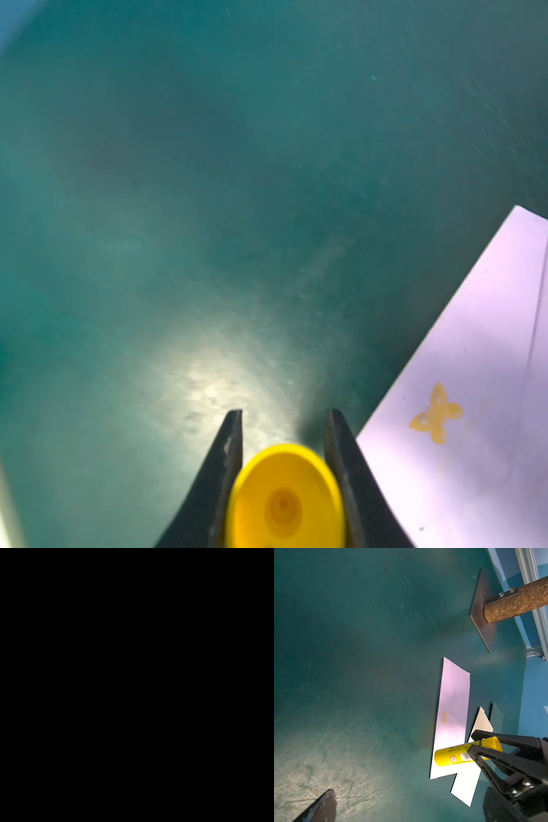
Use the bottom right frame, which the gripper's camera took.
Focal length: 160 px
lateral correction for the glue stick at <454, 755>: right
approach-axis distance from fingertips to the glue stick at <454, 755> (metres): 0.108
